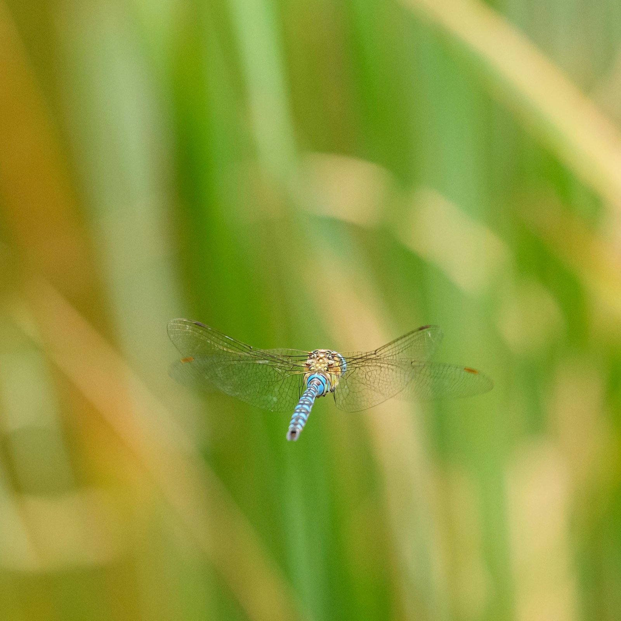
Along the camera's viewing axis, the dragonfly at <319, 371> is 24cm out.
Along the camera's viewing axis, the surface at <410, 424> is 24cm out.
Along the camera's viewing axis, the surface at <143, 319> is 25cm out.
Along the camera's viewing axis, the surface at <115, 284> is 24cm out.
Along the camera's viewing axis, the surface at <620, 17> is 24cm out.
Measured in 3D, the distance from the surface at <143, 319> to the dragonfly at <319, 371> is 5cm.
